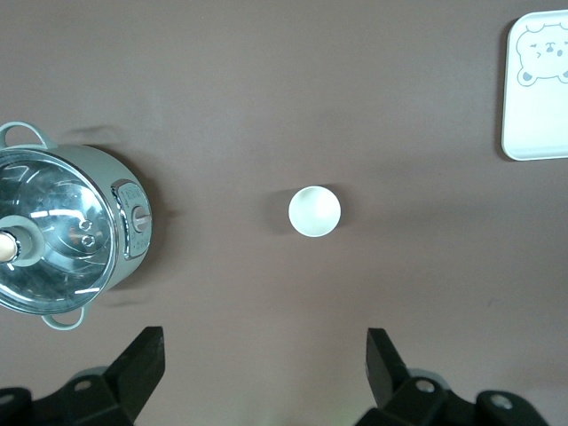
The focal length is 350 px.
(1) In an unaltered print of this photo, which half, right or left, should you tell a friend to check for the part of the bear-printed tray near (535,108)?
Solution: right
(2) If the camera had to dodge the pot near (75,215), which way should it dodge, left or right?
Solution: right
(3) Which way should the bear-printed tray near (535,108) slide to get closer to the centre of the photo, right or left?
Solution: left
